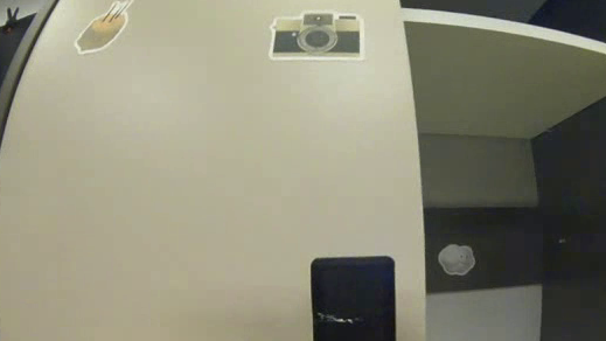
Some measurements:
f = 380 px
Prompt: Can you tell how far the pale shelf @ (513,67) is from the camera (mm)? No need to be exact. Leave out the unit.
Response: 296

Prompt: I need the actual distance from the surface at (217,103) to the pale shelf @ (513,67), not the on-screen one. Use mm. No need to be exact. Leave out the unit.
Response: 268

Prompt: depth check: the surface at (286,19) vs the surface at (178,333), which is farther
Response: surface at (286,19)

Prompt: Estimate depth: the surface at (493,15). Use mm. No need to be exact. Leave out the unit.
Response: 440

Prompt: Report the depth value at the surface at (308,289). Use mm. No need to be exact. Leave out the unit.
Response: 159

Prompt: Report the point-to-point distance between the surface at (101,263) and the surface at (172,112). Use mm. No need to be exact. Leave out the unit.
Response: 96

Prompt: Does the gap between the lens and the surface at (172,112) exceed 300 mm? Return a boolean.
Response: False

